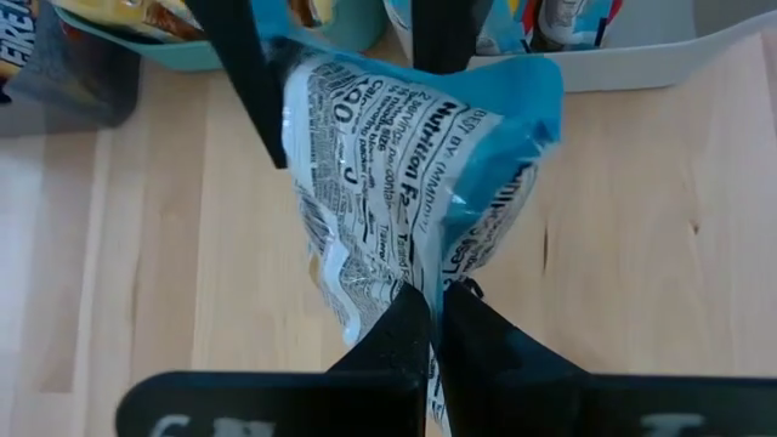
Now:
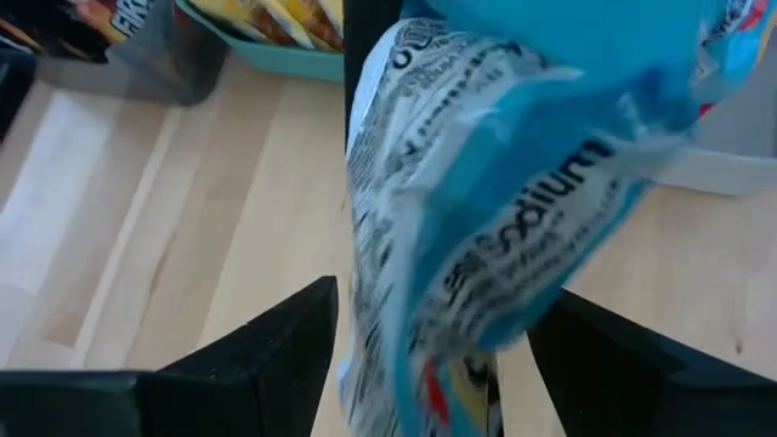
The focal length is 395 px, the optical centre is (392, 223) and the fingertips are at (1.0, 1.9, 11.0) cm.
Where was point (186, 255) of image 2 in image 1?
[157, 275]
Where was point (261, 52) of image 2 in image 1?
[173, 53]
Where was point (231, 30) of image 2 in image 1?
[133, 36]
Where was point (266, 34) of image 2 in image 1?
[171, 32]
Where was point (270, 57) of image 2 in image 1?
[184, 56]
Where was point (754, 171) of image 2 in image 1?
[681, 57]
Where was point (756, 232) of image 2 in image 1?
[694, 115]
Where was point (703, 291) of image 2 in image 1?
[655, 183]
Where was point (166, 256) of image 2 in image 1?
[139, 283]
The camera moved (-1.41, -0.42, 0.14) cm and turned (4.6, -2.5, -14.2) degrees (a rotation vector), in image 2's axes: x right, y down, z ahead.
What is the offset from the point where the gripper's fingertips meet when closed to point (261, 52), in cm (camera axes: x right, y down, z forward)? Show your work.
In image 1: (173, 53)
Lens distortion: small, but the parallax is too slight for a reliable depth
Depth ≈ 27.5 cm
Right of the camera = (x - centre x) × depth / focal length = (261 - 392) × 27.5 / 395 = -9.1 cm
Down from the camera = (y - centre y) × depth / focal length = (52 - 223) × 27.5 / 395 = -11.9 cm
Offset = (right, down, depth) - fingertips = (-9.1, -11.9, 27.5) - (1.0, 1.9, 11.0) = (-10.1, -13.8, 16.5) cm
Would the fingertips close on that exact spot? no
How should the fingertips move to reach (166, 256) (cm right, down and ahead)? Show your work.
In image 1: (139, 283)
Lens distortion: small, but the parallax is too slight for a reliable depth
Depth ≈ 29.3 cm
Right of the camera = (x - centre x) × depth / focal length = (166 - 392) × 29.3 / 395 = -16.8 cm
Down from the camera = (y - centre y) × depth / focal length = (256 - 223) × 29.3 / 395 = 2.4 cm
Offset = (right, down, depth) - fingertips = (-16.8, 2.4, 29.3) - (1.0, 1.9, 11.0) = (-17.8, 0.5, 18.3) cm
Would the fingertips close on that exact spot? no
